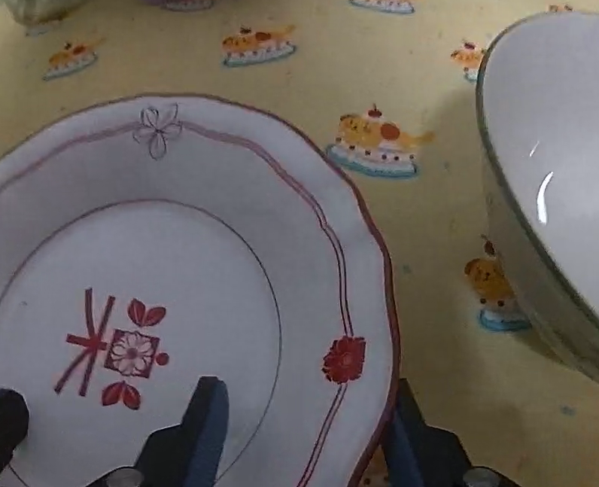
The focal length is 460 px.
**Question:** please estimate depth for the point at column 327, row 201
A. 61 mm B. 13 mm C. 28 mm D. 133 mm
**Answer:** D

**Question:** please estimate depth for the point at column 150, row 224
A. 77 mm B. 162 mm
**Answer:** B

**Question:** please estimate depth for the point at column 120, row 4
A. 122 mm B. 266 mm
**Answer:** B

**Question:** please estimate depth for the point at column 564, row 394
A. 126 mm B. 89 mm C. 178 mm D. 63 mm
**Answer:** A

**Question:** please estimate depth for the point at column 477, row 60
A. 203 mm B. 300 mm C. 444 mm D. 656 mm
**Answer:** A

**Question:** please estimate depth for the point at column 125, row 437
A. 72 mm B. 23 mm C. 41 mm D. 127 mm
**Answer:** D

